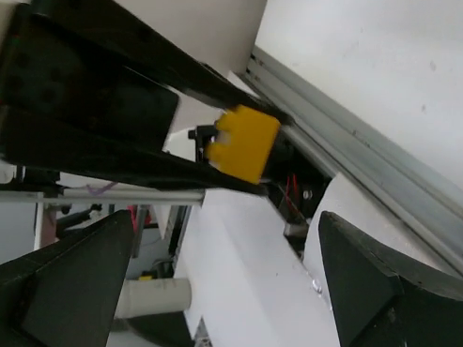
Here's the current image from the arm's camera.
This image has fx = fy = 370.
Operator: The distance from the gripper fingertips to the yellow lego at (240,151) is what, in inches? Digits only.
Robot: 1.4
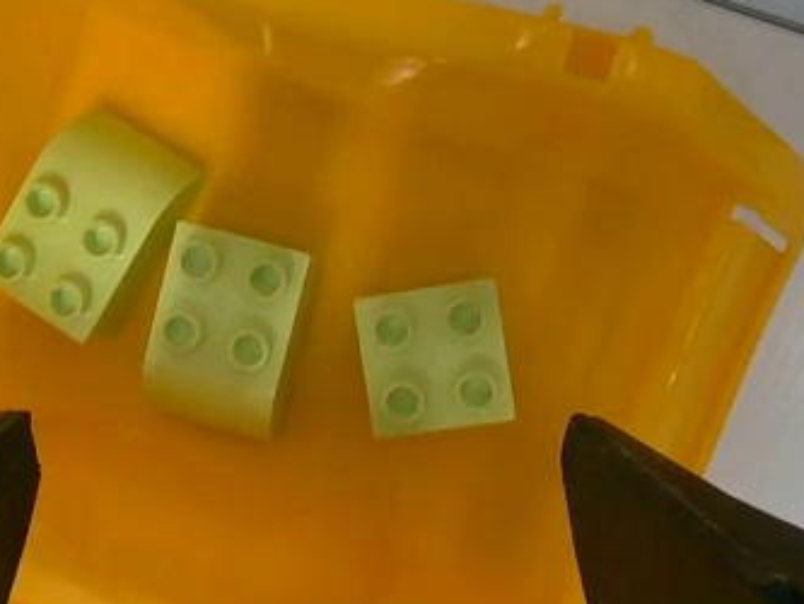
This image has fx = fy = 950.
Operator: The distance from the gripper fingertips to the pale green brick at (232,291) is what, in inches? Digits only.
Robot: 2.8
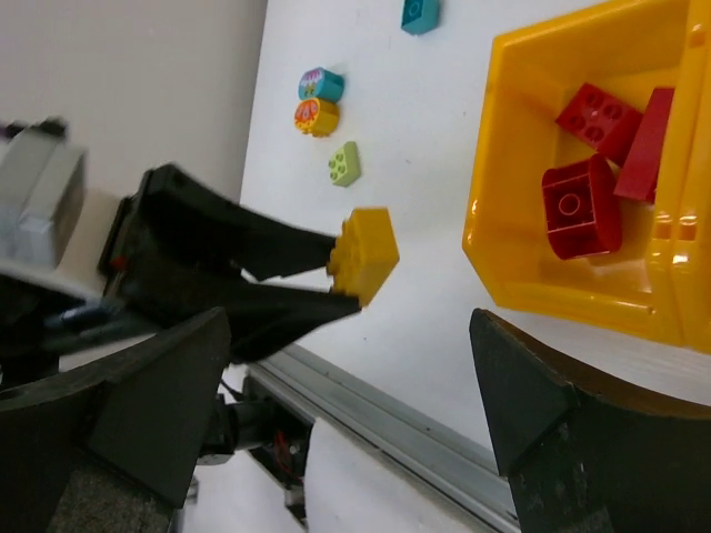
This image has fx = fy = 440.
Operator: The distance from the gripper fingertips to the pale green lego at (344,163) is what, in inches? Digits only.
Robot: 15.0
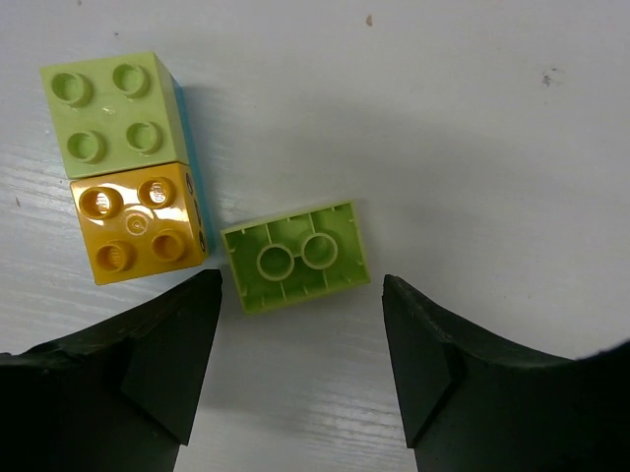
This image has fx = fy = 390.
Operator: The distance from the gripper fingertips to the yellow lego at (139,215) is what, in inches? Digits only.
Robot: 2.5
